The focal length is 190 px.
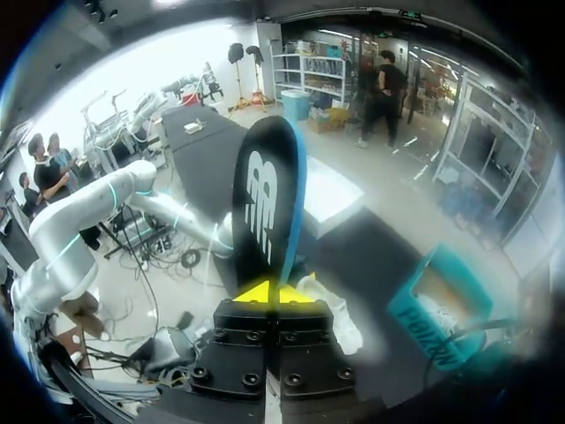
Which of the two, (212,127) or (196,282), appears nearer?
(196,282)

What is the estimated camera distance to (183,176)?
1132 mm

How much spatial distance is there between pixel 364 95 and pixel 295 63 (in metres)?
1.977

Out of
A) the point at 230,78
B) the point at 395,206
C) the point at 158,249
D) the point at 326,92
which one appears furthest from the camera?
the point at 230,78

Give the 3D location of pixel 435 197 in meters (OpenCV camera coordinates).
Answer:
(2.192, -0.231, 1.865)

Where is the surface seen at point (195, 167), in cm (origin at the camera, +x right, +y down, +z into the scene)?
(-56.4, -32.5, 118.4)

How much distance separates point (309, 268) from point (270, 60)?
17.159 ft

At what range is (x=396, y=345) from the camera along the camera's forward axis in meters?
0.402

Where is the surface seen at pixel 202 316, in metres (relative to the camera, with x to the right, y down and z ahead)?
(-0.568, 0.786, 1.196)

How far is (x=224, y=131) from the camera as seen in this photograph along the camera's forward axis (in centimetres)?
157.8

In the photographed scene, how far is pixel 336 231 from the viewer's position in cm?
74.2

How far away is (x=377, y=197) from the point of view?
6.403 feet

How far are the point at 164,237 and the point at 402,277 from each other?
2026mm

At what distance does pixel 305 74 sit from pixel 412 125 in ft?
10.204

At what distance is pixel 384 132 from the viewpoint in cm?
315.8

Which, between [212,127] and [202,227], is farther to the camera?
[212,127]

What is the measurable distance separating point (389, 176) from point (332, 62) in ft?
7.721

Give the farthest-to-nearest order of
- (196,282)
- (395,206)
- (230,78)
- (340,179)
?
(230,78) → (395,206) → (196,282) → (340,179)

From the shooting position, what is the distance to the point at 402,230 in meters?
1.608

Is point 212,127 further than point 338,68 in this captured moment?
No

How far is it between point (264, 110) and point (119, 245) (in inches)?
168.97

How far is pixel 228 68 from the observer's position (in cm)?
333.4

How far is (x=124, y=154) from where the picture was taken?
238.5cm
